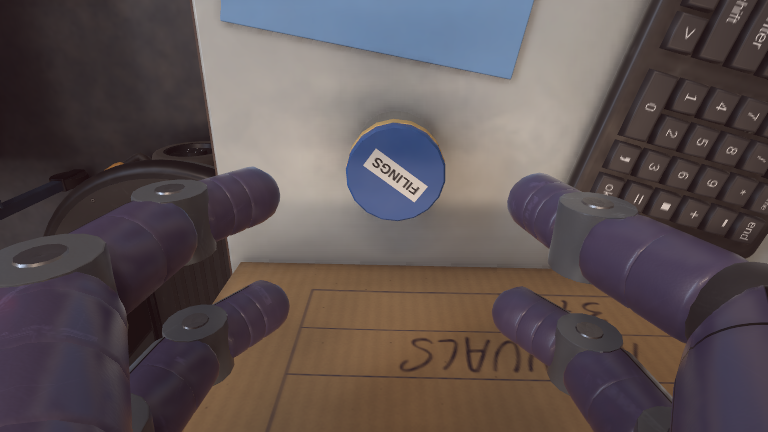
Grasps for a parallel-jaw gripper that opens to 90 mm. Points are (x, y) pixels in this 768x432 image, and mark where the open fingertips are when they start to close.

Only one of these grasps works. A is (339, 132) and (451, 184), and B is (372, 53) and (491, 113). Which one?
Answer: A

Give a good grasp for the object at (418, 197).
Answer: [[334, 160], [457, 159]]

